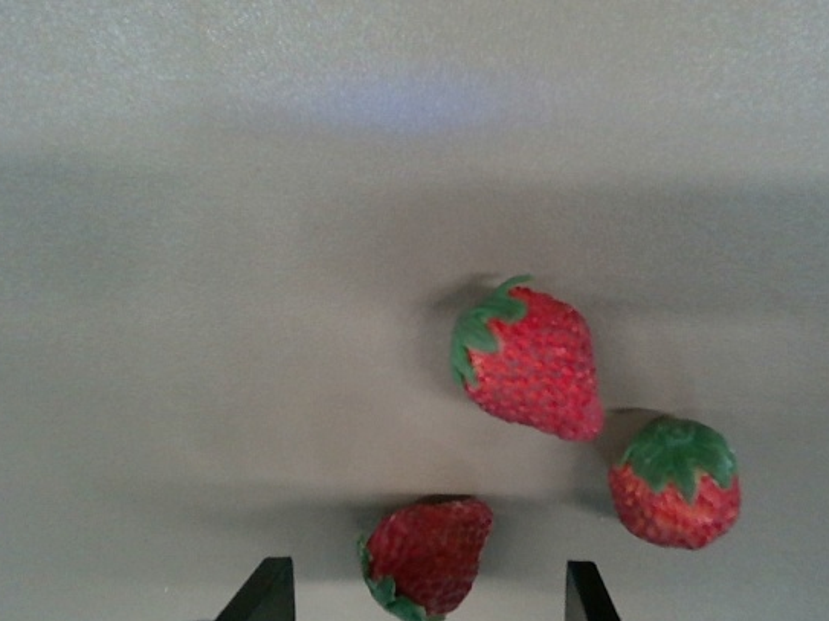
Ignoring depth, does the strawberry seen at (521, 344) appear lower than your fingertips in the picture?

no

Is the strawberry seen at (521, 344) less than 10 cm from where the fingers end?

yes

